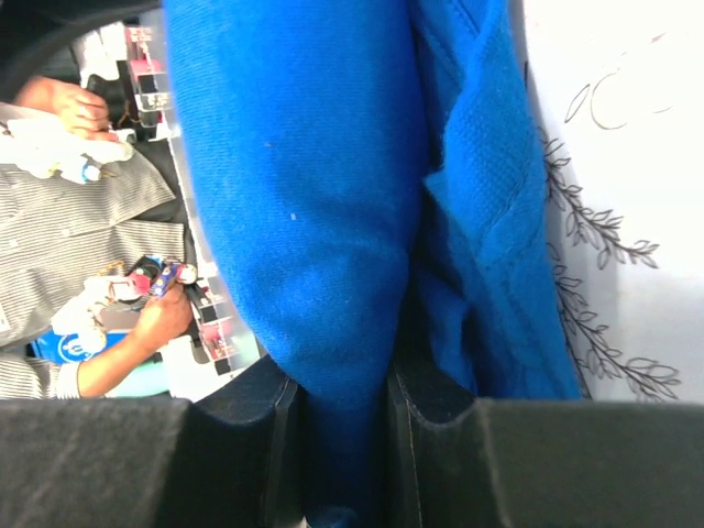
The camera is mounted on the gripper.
Seen from the camera, of the spot at pixel x=75, y=249 and the spot at pixel x=487, y=228 the further one is the spot at pixel x=75, y=249.
The vector from the spot at pixel x=241, y=28 to the spot at pixel x=235, y=256 has a length of 4.2 centimetres.
The distance separating the spot at pixel x=460, y=143 and the spot at pixel x=672, y=200 is roughly 3.5 centimetres.
The spot at pixel x=235, y=256 lies at roughly 8.6 centimetres from the camera.
The spot at pixel x=75, y=249 lies at a distance from the spot at pixel x=536, y=75 of about 107.3 centimetres.
